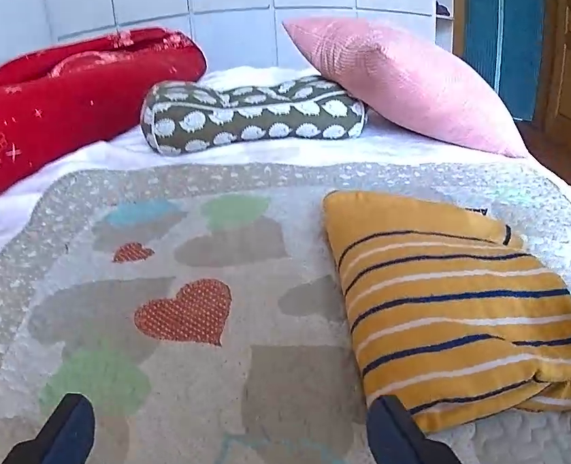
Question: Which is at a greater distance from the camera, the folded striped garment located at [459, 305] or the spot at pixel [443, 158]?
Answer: the spot at pixel [443, 158]

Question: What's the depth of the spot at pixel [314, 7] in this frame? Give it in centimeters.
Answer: approximately 195.0 cm

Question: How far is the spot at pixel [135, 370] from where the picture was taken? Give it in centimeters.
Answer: approximately 31.2 cm

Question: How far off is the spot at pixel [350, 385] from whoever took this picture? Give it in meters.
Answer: approximately 0.299 m

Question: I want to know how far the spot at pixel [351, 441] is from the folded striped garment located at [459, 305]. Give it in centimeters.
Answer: approximately 12.4 cm

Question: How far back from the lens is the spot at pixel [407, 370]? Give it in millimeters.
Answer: approximately 254 mm

